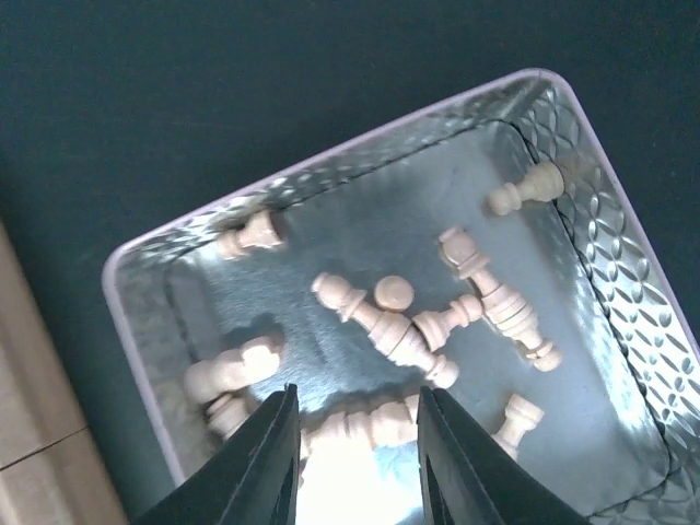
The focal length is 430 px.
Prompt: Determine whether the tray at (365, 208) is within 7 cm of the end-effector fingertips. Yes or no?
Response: No

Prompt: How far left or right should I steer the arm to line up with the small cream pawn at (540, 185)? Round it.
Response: Right by 7 cm

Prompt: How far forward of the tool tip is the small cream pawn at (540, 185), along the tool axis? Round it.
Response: 10 cm

